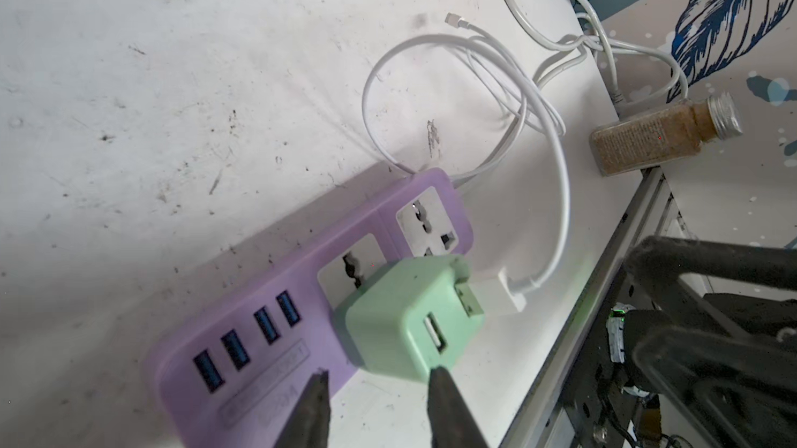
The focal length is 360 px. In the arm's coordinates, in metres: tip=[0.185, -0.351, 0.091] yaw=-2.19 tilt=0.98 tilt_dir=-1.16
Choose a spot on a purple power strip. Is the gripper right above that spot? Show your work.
Purple power strip: at (230, 420)
Spot straight below the gripper: (295, 365)
Error right in the picture ≈ -0.021 m
Error up in the picture ≈ -0.014 m
Picture right, in the arm's axes = (cos(yaw), sin(yaw)) = (cos(-2.19), sin(-2.19)) = (-0.580, -0.814)
Picture up, in the arm's axes = (-sin(yaw), cos(yaw)) = (0.814, -0.580)
Move = error right · picture right + error up · picture up = -0.021 · (-0.580, -0.814) + (-0.014) · (0.814, -0.580) = (0.001, 0.025) m
Goal = tip + move = (0.185, -0.351) + (0.001, 0.025) = (0.186, -0.326) m
Length of the move = √(0.001² + 0.025²) = 0.025 m
Lined up (within 0.02 m)? 0.025 ≥ 0.02, so no
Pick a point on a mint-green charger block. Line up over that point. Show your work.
Mint-green charger block: at (408, 323)
Spot straight below the gripper: (295, 365)
Error right in the picture ≈ 0.017 m
Error up in the picture ≈ 0.014 m
Picture right, in the arm's axes = (cos(yaw), sin(yaw)) = (cos(-2.19), sin(-2.19)) = (-0.580, -0.814)
Picture up, in the arm's axes = (-sin(yaw), cos(yaw)) = (0.814, -0.580)
Move = error right · picture right + error up · picture up = 0.017 · (-0.580, -0.814) + 0.014 · (0.814, -0.580) = (0.002, -0.022) m
Goal = tip + move = (0.185, -0.351) + (0.002, -0.022) = (0.187, -0.373) m
Length of the move = √(0.002² + (-0.022)²) = 0.022 m
Lined up before moving (within 0.02 m)? 0.022 ≥ 0.02, so no
